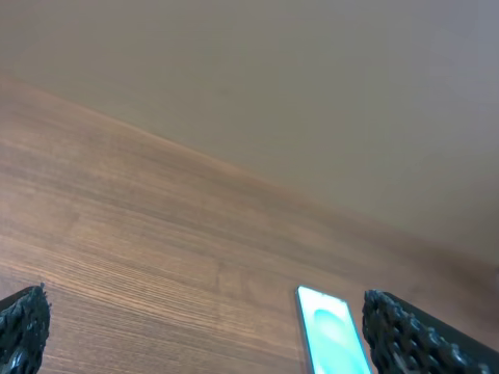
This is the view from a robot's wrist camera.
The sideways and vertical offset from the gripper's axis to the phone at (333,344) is 12.4 cm to the right and 22.4 cm down.
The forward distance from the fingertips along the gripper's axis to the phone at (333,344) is 16.8 cm.
